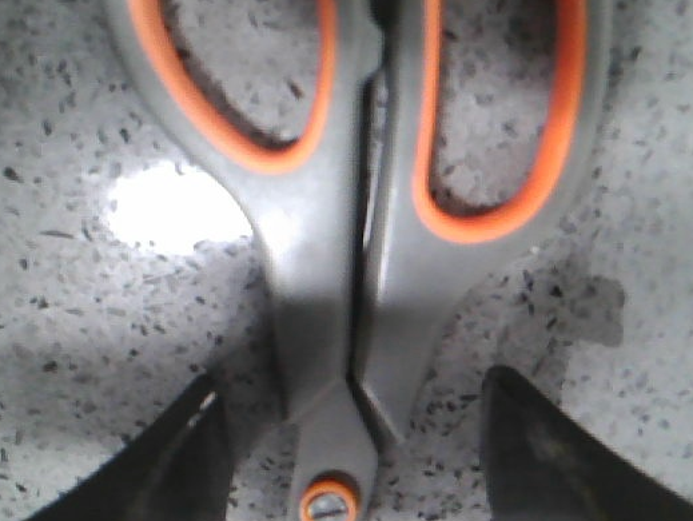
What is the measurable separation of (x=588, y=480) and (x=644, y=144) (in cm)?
6.4

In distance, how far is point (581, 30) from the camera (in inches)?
3.99

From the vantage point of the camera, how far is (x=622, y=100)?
114mm

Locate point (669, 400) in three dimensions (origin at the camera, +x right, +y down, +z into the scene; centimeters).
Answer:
(6.3, 2.7, 12.8)

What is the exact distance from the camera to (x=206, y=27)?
110 mm

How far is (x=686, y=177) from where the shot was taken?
0.117 m

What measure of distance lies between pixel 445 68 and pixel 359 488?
0.253ft

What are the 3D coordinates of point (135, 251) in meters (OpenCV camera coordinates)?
(-0.038, -0.002, 0.120)

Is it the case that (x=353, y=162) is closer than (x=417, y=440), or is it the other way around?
(x=353, y=162)

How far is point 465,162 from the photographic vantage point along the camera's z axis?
0.115 m

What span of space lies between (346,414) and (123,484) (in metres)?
0.047

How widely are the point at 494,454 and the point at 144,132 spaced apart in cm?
8.2

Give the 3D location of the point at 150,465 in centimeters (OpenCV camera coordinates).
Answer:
(-2.4, 2.5, 8.4)

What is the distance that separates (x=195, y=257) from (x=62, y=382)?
0.036 meters

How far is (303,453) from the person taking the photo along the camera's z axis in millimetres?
121

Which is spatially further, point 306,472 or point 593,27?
point 306,472

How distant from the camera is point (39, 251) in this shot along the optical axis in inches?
4.72

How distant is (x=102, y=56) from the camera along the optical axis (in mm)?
111

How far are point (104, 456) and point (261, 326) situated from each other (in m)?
0.040

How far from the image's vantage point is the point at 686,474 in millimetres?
132
